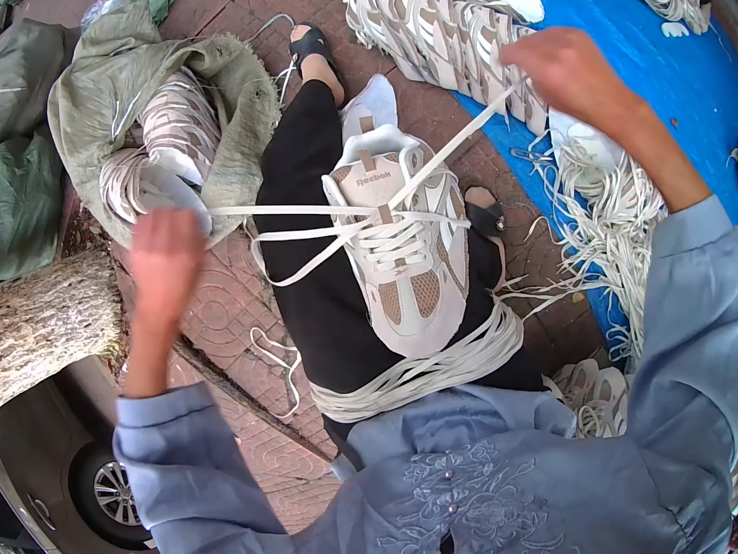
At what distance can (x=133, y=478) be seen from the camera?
0.197m

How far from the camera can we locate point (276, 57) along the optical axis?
593mm

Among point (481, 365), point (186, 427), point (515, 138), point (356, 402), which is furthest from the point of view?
point (515, 138)

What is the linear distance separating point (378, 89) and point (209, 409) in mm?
638

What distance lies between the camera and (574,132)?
0.538m

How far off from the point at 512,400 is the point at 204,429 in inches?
14.08

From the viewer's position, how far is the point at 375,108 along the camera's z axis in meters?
0.590

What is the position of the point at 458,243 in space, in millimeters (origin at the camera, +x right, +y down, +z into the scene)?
(96, -36, 327)

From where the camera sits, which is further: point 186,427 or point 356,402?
point 356,402

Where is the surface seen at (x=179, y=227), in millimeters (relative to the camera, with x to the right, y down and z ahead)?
(-166, -44, 236)

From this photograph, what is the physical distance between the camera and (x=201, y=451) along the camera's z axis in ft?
0.899

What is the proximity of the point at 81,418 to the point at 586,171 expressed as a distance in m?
2.595

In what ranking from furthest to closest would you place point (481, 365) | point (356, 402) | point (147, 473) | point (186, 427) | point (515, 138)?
point (515, 138) > point (356, 402) > point (481, 365) > point (186, 427) > point (147, 473)

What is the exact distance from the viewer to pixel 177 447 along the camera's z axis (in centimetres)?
24.6

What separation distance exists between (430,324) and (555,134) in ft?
1.879

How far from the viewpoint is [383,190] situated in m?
0.301

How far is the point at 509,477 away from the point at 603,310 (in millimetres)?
700

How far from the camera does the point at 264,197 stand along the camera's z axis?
0.331 meters

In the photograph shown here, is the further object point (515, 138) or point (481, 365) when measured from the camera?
point (515, 138)

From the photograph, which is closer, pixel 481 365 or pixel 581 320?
pixel 481 365

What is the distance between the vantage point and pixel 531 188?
2.017 feet

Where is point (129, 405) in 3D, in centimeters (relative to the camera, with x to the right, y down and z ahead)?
(-22.9, 12.5, 21.8)

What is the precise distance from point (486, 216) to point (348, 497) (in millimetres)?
553
